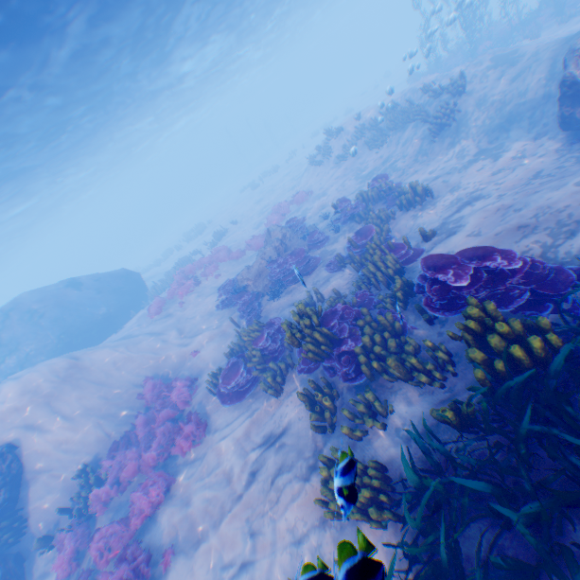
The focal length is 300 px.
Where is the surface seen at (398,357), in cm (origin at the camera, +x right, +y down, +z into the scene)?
(226, 139, 628)

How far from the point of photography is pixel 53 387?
38.1 feet

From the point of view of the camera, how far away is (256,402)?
9.16 m

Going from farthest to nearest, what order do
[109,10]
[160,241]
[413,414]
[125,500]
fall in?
[160,241] > [109,10] > [125,500] > [413,414]

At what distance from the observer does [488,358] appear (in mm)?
4462

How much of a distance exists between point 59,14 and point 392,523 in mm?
18263

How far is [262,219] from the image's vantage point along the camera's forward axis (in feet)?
81.1

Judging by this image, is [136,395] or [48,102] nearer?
[136,395]

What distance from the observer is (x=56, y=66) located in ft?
45.1

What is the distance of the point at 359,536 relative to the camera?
206 centimetres

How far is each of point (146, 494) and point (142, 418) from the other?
3.21 meters

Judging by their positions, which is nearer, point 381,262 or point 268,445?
point 268,445

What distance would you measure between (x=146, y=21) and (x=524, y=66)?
1796 cm

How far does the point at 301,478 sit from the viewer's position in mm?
6428

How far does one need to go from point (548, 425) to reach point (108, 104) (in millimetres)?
28600

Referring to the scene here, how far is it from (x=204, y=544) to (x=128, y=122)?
33945 mm

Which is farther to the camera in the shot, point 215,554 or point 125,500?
point 125,500

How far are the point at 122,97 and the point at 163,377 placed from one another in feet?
70.7

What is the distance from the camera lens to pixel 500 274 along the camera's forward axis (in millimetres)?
5074

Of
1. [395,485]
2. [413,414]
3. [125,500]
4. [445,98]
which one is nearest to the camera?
[395,485]

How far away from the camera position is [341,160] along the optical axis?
21.5m

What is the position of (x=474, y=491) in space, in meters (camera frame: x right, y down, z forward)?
(2.30, 2.51, 3.79)

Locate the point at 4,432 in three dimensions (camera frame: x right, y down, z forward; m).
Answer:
(-9.93, 4.96, 10.70)
